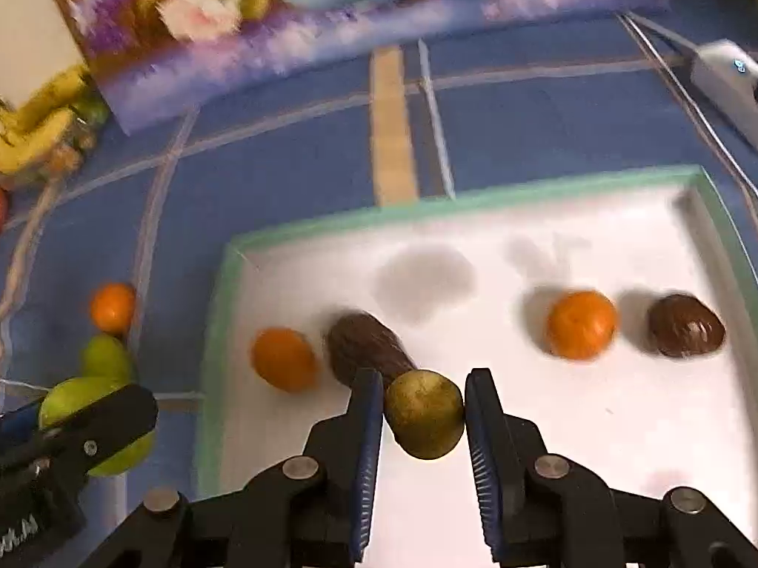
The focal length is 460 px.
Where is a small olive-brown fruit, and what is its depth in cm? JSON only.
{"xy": [424, 415], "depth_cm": 11.5}
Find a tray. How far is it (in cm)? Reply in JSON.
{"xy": [642, 459], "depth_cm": 18.5}
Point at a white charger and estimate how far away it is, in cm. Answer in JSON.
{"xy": [749, 107], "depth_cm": 24.8}
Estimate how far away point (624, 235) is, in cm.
24.5
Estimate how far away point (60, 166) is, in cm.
41.2
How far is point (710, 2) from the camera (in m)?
0.355
